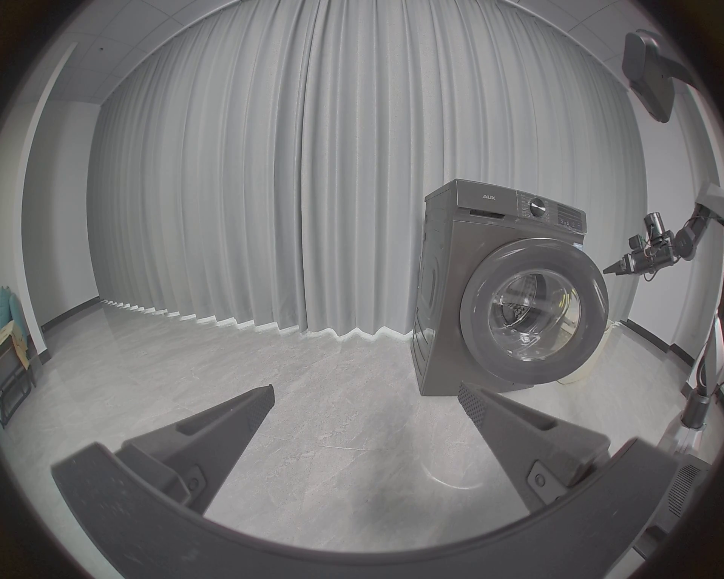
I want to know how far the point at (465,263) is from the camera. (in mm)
The depth is 564 mm.
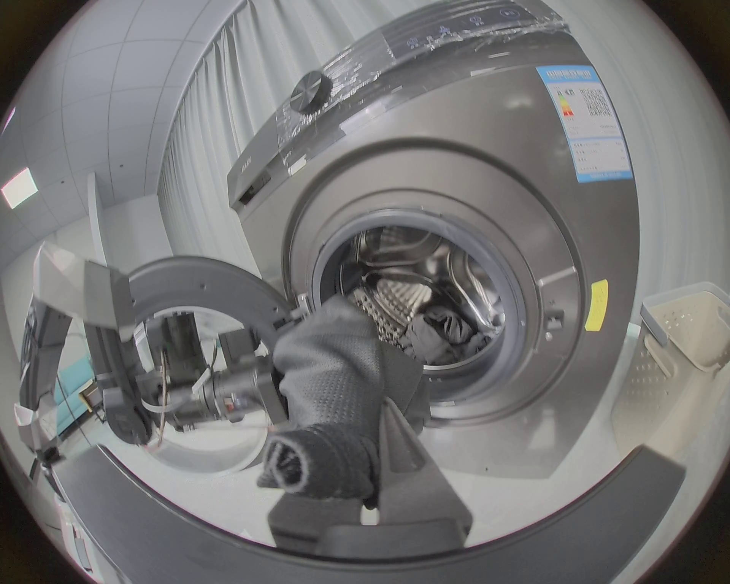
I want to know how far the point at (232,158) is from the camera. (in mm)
The depth is 1008 mm.
